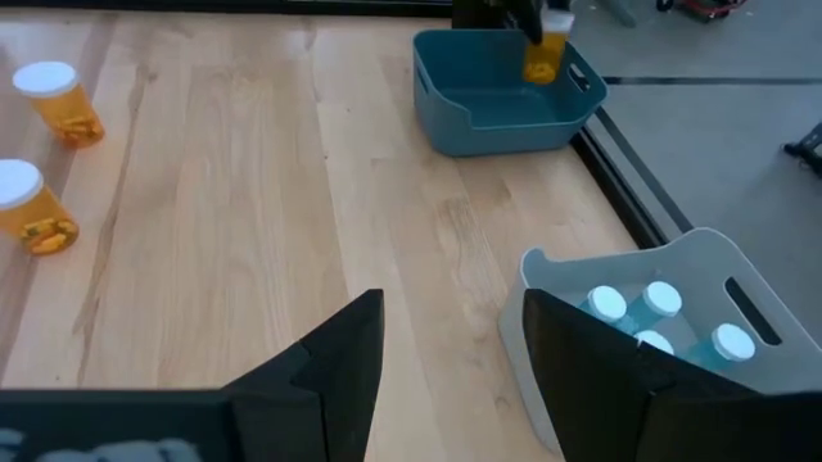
1. In the left-right direction, how far is the grey bin located at (700, 261) from the fingers, in cm? Just the number. Count left as positive.
-23.8
2. How far do I need to slide sideways to line up with the bottle located at (46, 82), in cm? Just the number. Count left as positive.
+32.4
3. gripper pushed 10 cm where it points... still short of the bottle located at (46, 82)?
yes
